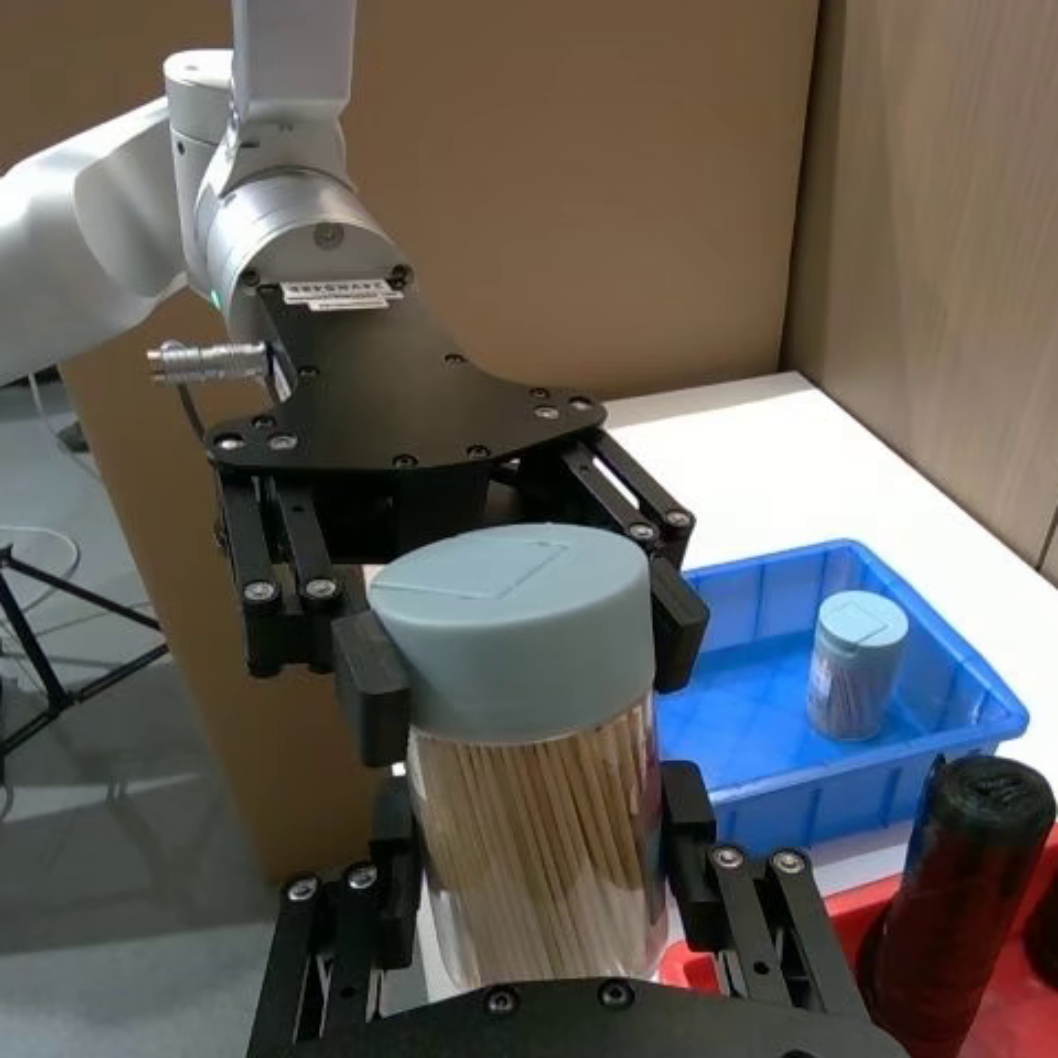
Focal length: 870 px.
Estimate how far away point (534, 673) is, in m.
0.13
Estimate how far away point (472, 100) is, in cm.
74.7
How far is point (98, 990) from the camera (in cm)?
109.6
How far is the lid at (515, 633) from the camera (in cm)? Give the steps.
Real span ≈ 4.0 cm
Endpoints: (399, 652), (649, 613)
Apparent span = √((649 - 399)² + (652 - 613)²) = 253 px
Depth = focal length × real span / apparent span = 870 × 4.0 / 253 = 13.8 cm
